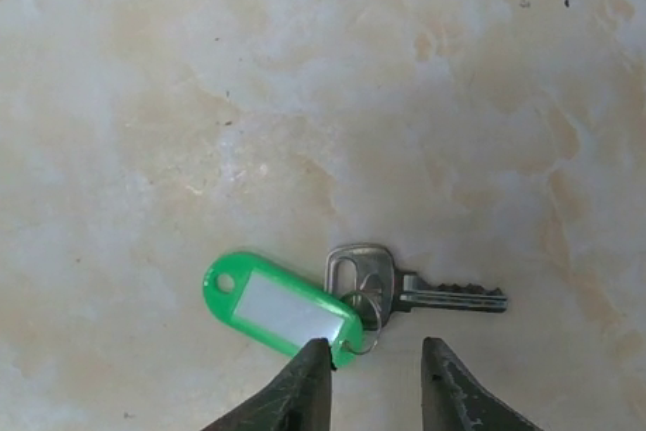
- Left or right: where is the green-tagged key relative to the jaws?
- left
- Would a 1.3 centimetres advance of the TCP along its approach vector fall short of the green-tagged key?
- yes
